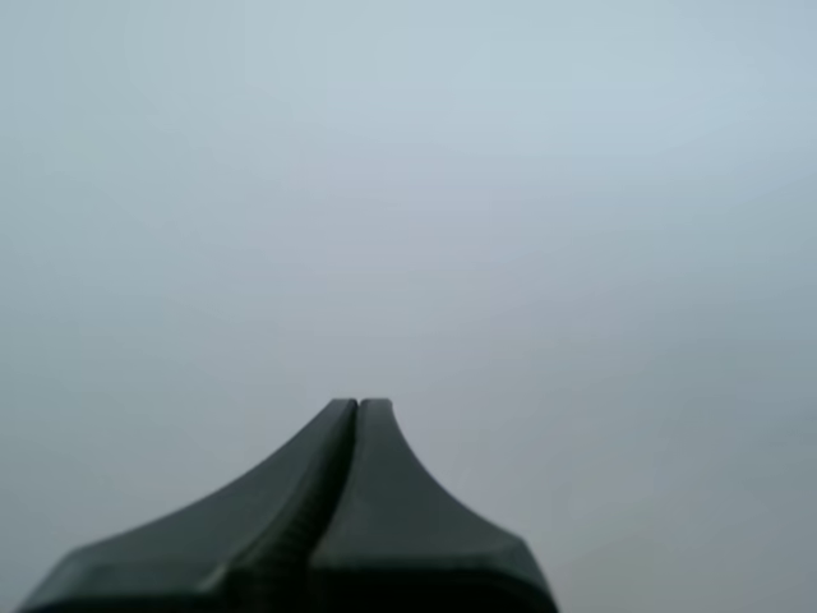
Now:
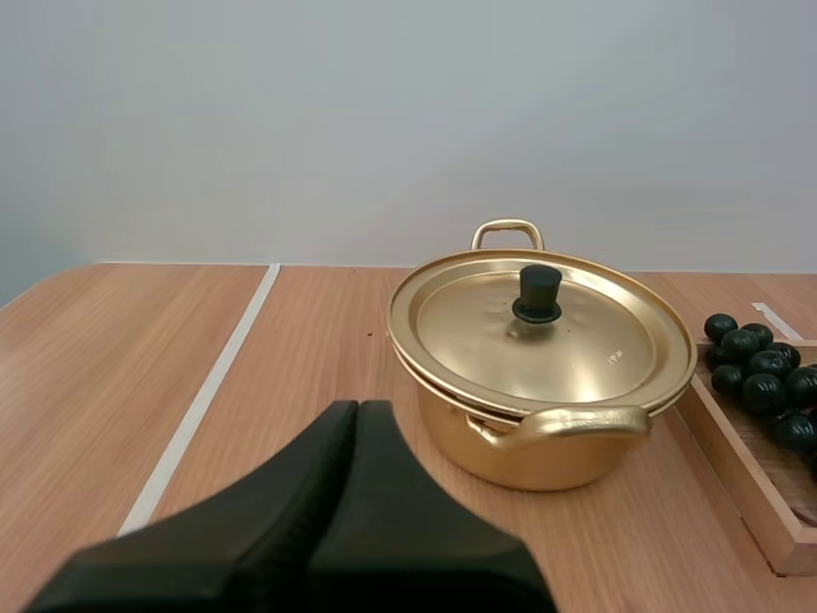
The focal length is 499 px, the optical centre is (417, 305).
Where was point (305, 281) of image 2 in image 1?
out of view
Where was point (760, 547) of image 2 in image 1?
out of view
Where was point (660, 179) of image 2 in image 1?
out of view
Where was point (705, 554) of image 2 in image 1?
out of view
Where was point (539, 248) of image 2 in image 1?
out of view
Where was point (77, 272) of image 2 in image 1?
out of view
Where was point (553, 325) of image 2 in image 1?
out of view
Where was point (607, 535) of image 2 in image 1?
out of view
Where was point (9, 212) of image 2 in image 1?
out of view
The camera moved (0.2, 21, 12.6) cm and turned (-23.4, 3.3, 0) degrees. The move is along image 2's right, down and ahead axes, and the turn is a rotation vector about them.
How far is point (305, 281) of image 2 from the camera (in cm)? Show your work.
Same point in image 1: out of view, so can't triangulate
Estimated depth ≈ 47.5 cm
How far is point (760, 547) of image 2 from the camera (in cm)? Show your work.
Same point in image 1: out of view, so can't triangulate
Estimated depth ≈ 24.1 cm
